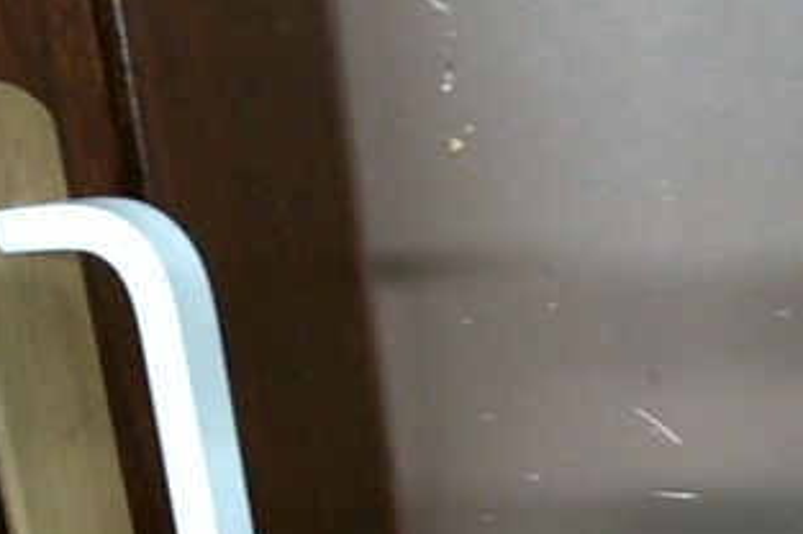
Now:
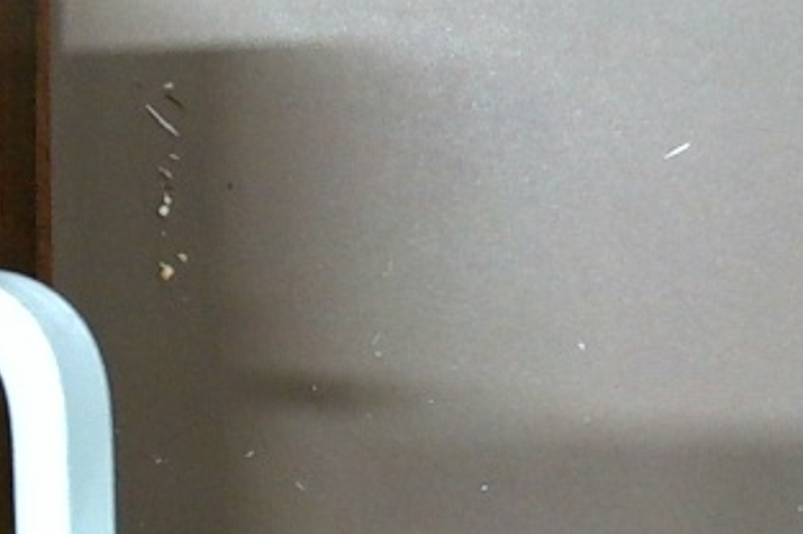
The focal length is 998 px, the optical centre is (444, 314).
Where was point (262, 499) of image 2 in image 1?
[568, 345]
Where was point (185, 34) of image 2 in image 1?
out of view
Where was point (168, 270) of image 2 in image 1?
[456, 144]
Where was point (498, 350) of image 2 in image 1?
[789, 179]
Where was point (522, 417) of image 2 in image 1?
out of view
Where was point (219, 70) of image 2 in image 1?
out of view
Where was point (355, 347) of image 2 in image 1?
[645, 194]
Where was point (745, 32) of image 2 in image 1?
out of view
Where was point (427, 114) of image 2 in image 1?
out of view
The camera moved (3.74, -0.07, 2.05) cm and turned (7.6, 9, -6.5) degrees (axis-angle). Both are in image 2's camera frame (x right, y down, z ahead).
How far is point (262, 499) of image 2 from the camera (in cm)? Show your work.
Match in image 1: (568, 345)
Lens distortion: small
With the camera's turn undone = (568, 345) rotated by (-7.6, -9, 6.5) degrees = (399, 483)
Parallax in x = 399 - 262 = 137 px
Pixels from centre = 399 - 444 = -45 px
Depth = (focal length * move right - pixels from centre * move ahead) / parallax = (998 * 3.74 - (-45) * 2.05) / 137 = (3732.52 - (-92.25)) / 137 = 3824.77 / 137 = 27.9 cm
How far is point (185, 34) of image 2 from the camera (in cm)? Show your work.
Match in image 1: out of view, so can't triangulate
Depth: about 27.0 cm
